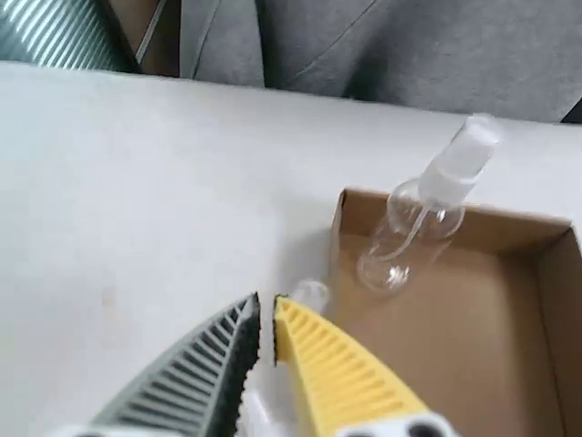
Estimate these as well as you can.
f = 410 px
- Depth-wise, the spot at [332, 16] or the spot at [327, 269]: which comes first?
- The spot at [327, 269].
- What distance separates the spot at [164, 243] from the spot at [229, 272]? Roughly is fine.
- 0.05 m.
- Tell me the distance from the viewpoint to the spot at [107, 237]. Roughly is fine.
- 0.26 m.
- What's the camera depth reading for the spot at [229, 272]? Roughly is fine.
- 0.26 m.
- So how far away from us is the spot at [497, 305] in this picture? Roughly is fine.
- 0.28 m.
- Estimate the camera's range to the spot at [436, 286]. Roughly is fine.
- 0.28 m.
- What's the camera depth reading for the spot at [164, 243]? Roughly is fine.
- 0.27 m.
